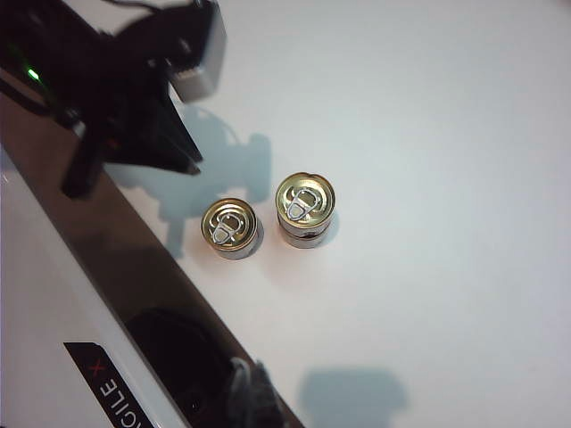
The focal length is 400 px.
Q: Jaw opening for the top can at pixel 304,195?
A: 2.0 inches
